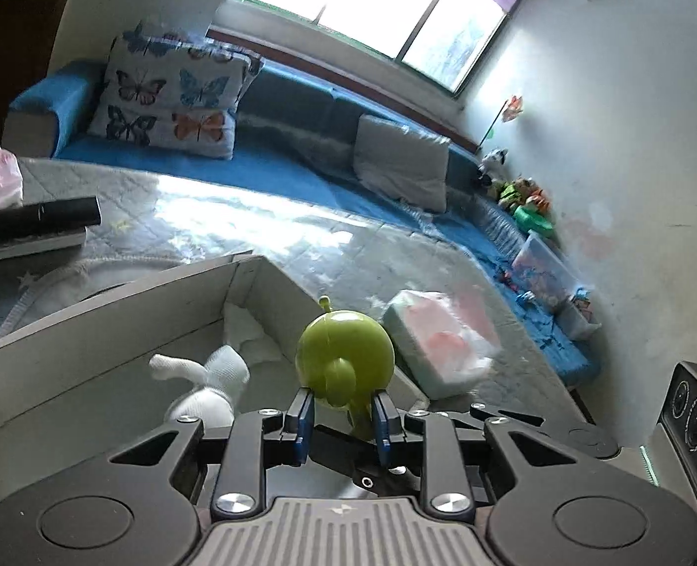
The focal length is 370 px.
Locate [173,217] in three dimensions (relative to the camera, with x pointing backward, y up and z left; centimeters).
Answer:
(-40.2, 8.1, 20.8)

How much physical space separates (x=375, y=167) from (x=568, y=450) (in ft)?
6.384

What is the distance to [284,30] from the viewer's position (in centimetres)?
192.6

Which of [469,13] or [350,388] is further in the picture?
[469,13]

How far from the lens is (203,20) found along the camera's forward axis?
1324 mm

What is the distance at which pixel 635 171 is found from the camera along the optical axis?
1.576 meters

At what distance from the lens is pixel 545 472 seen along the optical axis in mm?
62

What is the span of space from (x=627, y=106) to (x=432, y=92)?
58.84 inches

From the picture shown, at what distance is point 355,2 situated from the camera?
6.822 ft

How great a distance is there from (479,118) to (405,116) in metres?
0.704

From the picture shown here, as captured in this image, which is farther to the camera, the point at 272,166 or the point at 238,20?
the point at 238,20

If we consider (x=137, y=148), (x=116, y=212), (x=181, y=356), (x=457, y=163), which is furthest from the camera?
(x=457, y=163)

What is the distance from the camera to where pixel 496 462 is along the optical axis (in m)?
0.078

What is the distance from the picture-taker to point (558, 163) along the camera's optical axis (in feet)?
6.620

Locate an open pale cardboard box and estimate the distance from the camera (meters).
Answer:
[242,264], 0.294 meters

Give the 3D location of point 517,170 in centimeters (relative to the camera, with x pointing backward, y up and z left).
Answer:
(-226.8, 78.6, -115.6)

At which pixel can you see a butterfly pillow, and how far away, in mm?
[168,103], 1190 mm

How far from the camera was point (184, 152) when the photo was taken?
1.248 meters

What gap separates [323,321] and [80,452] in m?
0.182

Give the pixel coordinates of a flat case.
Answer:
[24, 230]
